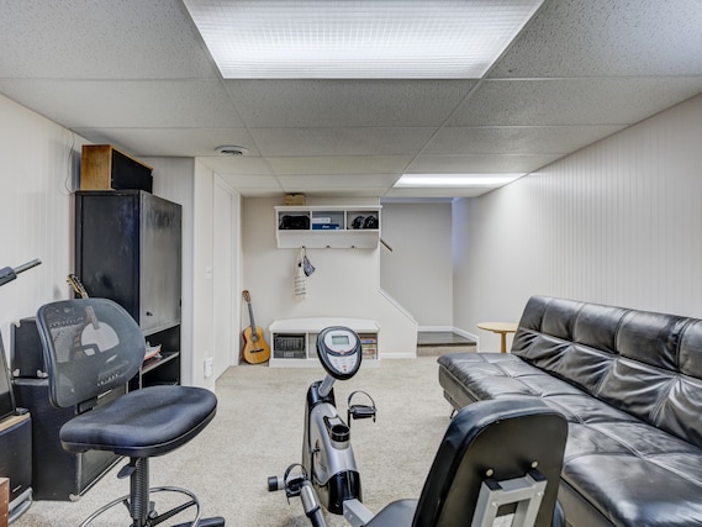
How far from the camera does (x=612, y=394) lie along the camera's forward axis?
201 centimetres

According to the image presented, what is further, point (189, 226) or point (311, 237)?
point (311, 237)

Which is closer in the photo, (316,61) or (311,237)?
(316,61)

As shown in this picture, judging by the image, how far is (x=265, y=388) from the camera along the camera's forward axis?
11.6 ft

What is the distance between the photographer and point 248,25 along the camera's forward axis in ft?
4.54

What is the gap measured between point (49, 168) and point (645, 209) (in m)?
3.82

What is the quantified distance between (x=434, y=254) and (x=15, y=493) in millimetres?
5468

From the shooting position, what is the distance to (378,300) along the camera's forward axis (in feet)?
15.7

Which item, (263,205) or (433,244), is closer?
(263,205)

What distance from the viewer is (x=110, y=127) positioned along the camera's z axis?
2319 mm

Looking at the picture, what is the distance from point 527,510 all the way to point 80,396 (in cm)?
146

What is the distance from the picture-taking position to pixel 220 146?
2718mm

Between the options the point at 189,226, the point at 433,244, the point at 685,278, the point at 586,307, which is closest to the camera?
the point at 685,278

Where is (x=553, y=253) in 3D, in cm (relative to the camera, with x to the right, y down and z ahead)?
(184, -9, 326)

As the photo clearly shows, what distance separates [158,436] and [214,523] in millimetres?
719

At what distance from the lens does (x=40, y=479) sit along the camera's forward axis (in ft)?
5.85

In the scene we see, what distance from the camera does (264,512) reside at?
1729 mm

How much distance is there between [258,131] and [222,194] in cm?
177

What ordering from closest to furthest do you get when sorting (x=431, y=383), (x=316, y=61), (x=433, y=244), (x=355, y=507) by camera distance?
(x=355, y=507) < (x=316, y=61) < (x=431, y=383) < (x=433, y=244)

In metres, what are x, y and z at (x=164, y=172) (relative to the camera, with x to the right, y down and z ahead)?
(-1.63, -0.80, 3.02)

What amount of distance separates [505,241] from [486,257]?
52 cm

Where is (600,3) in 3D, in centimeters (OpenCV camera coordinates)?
(88, -92, 127)

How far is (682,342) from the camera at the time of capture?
1807 mm
